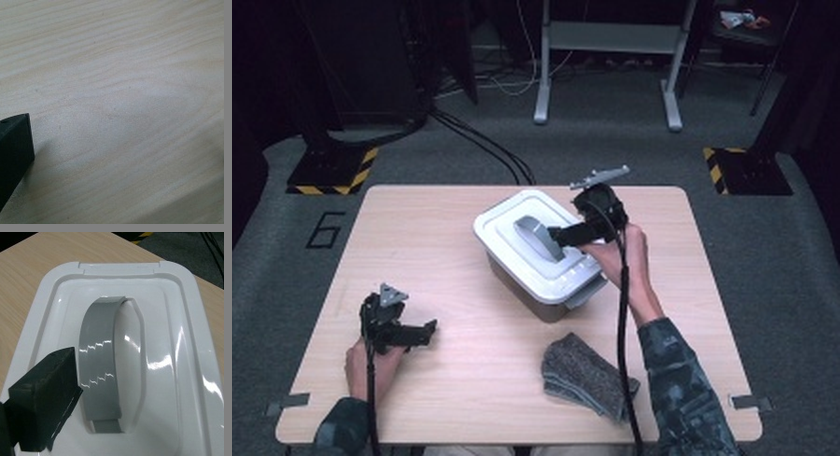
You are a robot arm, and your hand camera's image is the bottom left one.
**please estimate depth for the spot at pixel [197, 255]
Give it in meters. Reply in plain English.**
The spot at pixel [197, 255] has a depth from the camera of 1.395 meters.

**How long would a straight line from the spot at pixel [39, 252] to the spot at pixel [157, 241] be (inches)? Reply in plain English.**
A straight line from the spot at pixel [39, 252] to the spot at pixel [157, 241] would be 51.1 inches long.

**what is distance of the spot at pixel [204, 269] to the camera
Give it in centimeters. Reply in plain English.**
Measured from the camera, the spot at pixel [204, 269] is 131.5 centimeters away.

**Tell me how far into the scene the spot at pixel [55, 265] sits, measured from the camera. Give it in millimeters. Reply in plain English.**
The camera is separated from the spot at pixel [55, 265] by 442 millimeters.

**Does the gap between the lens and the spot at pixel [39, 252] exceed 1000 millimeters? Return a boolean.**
False

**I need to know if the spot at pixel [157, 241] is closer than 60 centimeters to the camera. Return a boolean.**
False

